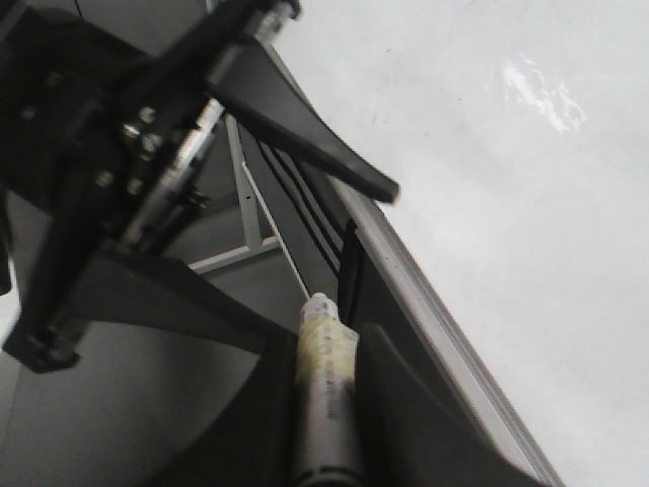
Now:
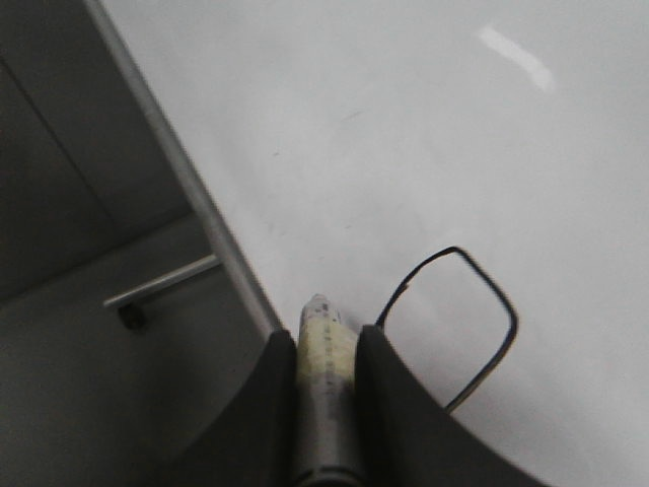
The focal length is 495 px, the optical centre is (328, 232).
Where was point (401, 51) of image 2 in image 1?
out of view
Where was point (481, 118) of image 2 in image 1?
out of view
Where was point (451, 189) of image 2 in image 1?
[570, 41]
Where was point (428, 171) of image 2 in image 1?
[547, 31]
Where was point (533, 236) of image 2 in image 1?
out of view
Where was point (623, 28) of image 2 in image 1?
out of view
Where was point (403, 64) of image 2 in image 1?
out of view
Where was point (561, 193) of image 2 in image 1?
out of view
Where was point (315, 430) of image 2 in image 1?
on the gripper
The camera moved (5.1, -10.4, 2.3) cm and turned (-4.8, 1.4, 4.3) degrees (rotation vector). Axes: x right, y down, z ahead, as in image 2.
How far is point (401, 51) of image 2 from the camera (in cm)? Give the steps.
Same point in image 1: out of view, so can't triangulate
Depth ≈ 23.8 cm
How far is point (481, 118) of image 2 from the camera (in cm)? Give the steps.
Same point in image 1: out of view, so can't triangulate
Depth ≈ 20.9 cm
